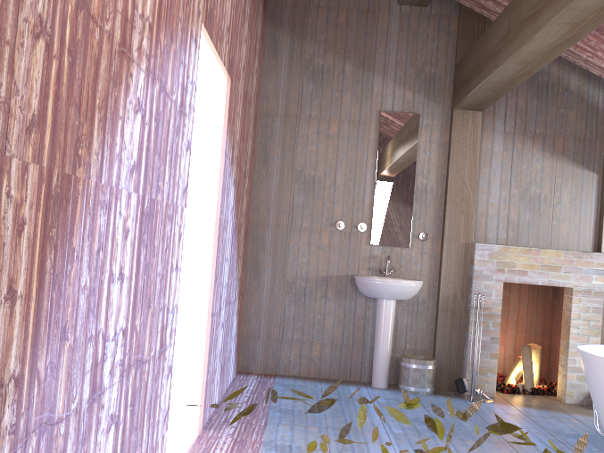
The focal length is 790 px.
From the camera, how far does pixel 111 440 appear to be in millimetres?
2492

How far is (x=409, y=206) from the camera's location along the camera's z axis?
7.03 metres

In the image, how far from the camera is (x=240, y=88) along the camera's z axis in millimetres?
5424

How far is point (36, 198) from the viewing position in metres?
1.65

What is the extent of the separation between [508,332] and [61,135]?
708 cm

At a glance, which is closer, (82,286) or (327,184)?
(82,286)

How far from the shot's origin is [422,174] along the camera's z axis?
7.06 m

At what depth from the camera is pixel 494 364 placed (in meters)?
6.82

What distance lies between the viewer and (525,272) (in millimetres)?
6839

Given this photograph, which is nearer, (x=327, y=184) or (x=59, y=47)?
(x=59, y=47)

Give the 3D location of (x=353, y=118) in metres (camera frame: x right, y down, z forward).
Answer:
(0.46, -0.97, 7.08)

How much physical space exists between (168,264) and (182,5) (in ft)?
3.40

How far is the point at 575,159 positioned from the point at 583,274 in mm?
1030

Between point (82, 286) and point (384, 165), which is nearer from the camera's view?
point (82, 286)

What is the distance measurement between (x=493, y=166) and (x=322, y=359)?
7.52 feet

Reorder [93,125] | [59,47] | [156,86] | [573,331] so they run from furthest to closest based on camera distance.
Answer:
1. [573,331]
2. [156,86]
3. [93,125]
4. [59,47]

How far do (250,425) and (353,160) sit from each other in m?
2.88

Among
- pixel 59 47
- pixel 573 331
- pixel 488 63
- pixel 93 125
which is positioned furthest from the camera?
pixel 573 331

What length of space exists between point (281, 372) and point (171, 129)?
430 centimetres

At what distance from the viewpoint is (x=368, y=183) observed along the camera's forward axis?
7.06m

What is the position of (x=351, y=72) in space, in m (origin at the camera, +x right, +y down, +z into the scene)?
(0.44, -1.38, 7.08)

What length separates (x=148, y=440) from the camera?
10.2 feet

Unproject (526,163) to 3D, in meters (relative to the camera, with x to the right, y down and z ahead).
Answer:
(1.99, -0.56, 7.07)
